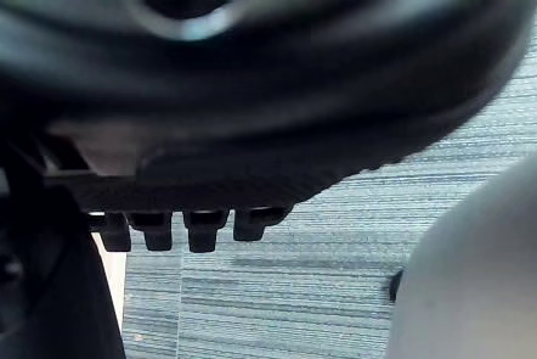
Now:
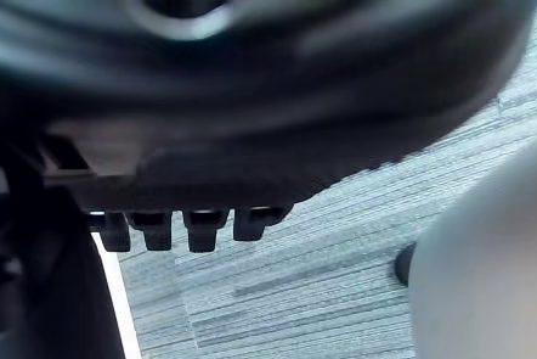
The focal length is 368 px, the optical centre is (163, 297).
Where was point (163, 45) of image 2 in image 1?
on the gripper
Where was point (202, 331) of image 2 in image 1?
[189, 288]
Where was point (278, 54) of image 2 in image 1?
on the gripper
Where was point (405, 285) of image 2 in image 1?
[392, 300]
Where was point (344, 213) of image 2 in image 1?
[364, 216]
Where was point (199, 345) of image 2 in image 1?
[183, 300]
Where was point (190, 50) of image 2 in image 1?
on the gripper
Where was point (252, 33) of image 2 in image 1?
on the gripper
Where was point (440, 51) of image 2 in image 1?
on the gripper
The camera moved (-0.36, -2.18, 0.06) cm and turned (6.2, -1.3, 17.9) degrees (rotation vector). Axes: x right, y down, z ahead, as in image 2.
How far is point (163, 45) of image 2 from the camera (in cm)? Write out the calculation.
Same point in image 1: it moves with the camera, so can't triangulate
Depth by eye ≈ 4.2 cm
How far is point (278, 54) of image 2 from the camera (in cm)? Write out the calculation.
Same point in image 1: it moves with the camera, so can't triangulate
Depth by eye ≈ 4.3 cm
